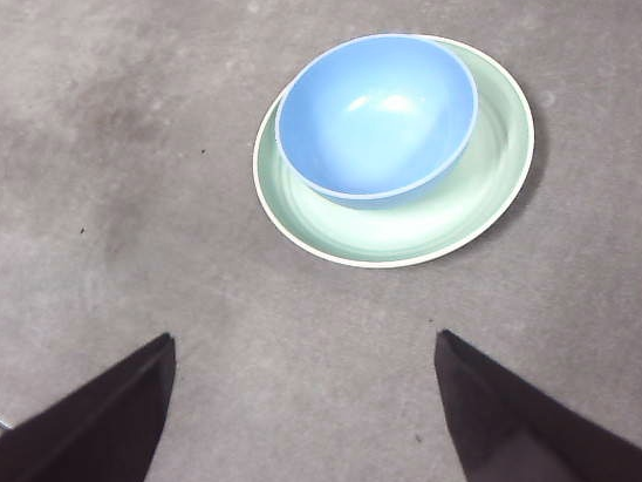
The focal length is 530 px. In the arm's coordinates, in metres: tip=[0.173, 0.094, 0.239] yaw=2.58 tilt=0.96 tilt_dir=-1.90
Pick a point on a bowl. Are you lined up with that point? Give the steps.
Bowl: pixel (376, 113)
Where the gripper would land if lowered vertically: (422, 467)
Error right in the picture ≈ -0.006 m
Error up in the picture ≈ 0.262 m
Picture right, in the arm's axes = (cos(yaw), sin(yaw)) = (cos(2.58), sin(2.58)) = (-0.846, 0.533)
Picture up, in the arm's axes = (-sin(yaw), cos(yaw)) = (-0.533, -0.846)
Move = error right * picture right + error up * picture up = -0.006 * (-0.846, 0.533) + 0.262 * (-0.533, -0.846) = (-0.135, -0.225) m
Target = tip + move = (0.173, 0.094) + (-0.135, -0.225) = (0.038, -0.131) m
Distance to move = sqrt((-0.135)^2 + (-0.225)^2) = 0.262 m
Lined up (within 0.02 m)? 0.262 >= 0.02, so no
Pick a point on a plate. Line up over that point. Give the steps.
Plate: pixel (442, 217)
Where the gripper would land if lowered vertically: (422, 467)
Error right in the picture ≈ 0.032 m
Error up in the picture ≈ 0.158 m
Picture right, in the arm's axes = (cos(yaw), sin(yaw)) = (cos(2.58), sin(2.58)) = (-0.846, 0.533)
Picture up, in the arm's axes = (-sin(yaw), cos(yaw)) = (-0.533, -0.846)
Move = error right * picture right + error up * picture up = 0.032 * (-0.846, 0.533) + 0.158 * (-0.533, -0.846) = (-0.111, -0.117) m
Target = tip + move = (0.173, 0.094) + (-0.111, -0.117) = (0.062, -0.023) m
Distance to move = sqrt((-0.111)^2 + (-0.117)^2) = 0.161 m
Lined up before moving (within 0.02 m)? 0.161 >= 0.02, so no
